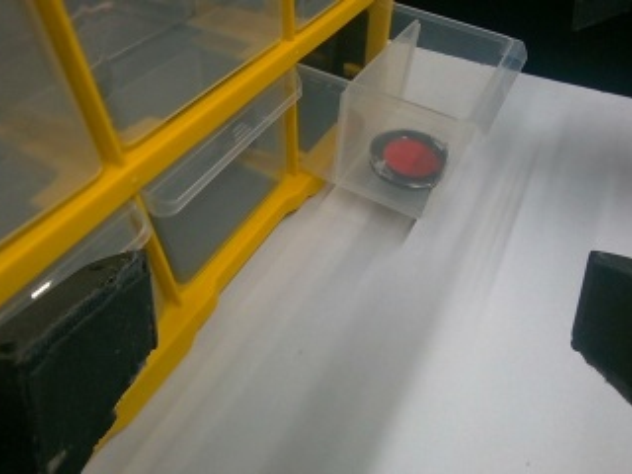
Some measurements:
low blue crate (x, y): No low blue crate in view
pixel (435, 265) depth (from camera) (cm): 28.6
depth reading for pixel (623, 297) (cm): 7.4
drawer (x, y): (459, 79)
